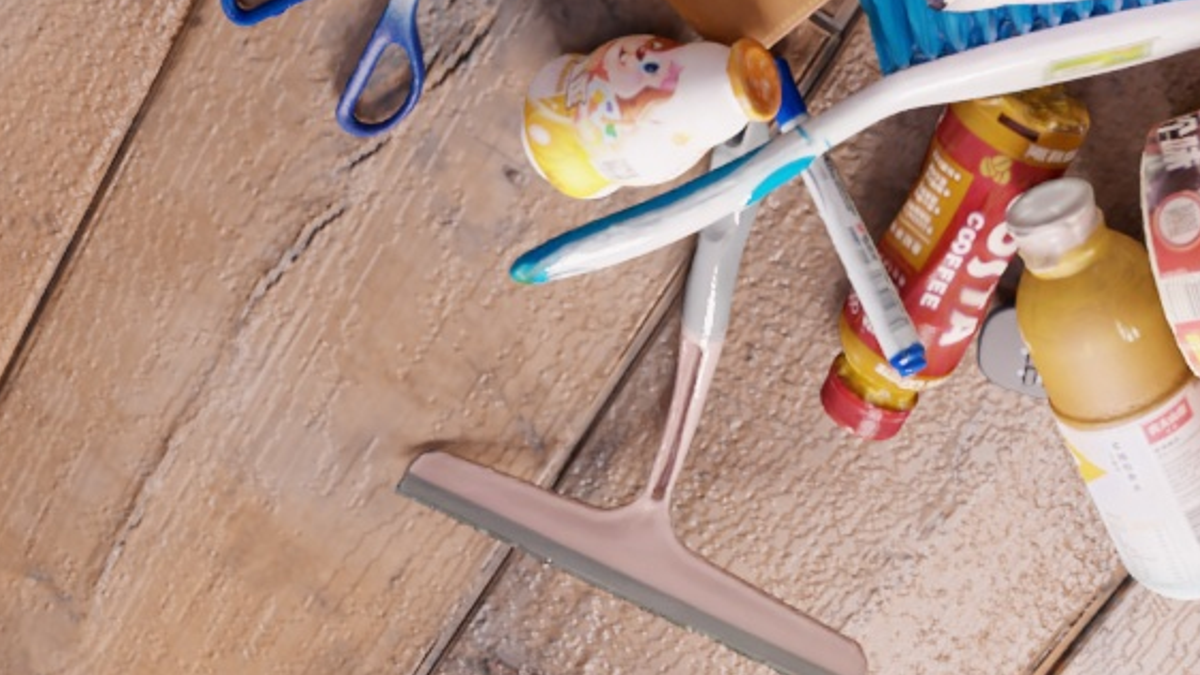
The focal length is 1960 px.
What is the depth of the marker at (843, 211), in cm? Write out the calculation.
Edge pixels: (775, 63), (921, 373)
True size across the line of sight ≈ 14.4 cm
Size in the image = √((921 - 775)² + (373 - 63)²) = 343 px
Depth = focal length · true size / size in the image = 1960 · 14.4 / 343 = 82.3 cm
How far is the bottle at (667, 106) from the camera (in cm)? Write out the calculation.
Edge pixels: (521, 137), (780, 80)
True size across the line of sight ≈ 11.1 cm
Size in the image = √((780 - 521)² + (137 - 80)²) = 265 px
Depth = focal length · true size / size in the image = 1960 · 11.1 / 265 = 82.1 cm
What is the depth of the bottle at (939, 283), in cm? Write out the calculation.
Edge pixels: (1047, 87), (856, 434)
True size across the line of sight ≈ 17.0 cm
Size in the image = √((1047 - 856)² + (434 - 87)²) = 396 px
Depth = focal length · true size / size in the image = 1960 · 17.0 / 396 = 84.1 cm
